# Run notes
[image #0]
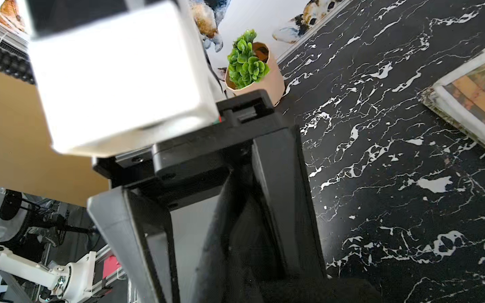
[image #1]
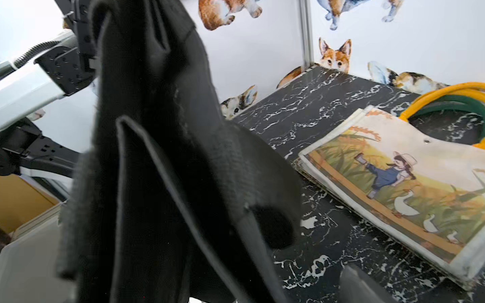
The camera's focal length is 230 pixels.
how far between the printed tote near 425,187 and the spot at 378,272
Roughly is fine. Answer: 18 cm.
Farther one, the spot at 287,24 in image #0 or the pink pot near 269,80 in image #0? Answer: The spot at 287,24 in image #0.
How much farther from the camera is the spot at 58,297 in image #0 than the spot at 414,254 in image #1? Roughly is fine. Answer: 40 cm.
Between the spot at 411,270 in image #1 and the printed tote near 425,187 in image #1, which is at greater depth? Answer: The printed tote near 425,187 in image #1.
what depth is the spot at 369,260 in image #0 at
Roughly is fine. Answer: 39 cm.
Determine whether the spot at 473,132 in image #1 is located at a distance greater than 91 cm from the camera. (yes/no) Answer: No.
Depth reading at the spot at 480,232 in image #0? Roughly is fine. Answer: 33 cm.
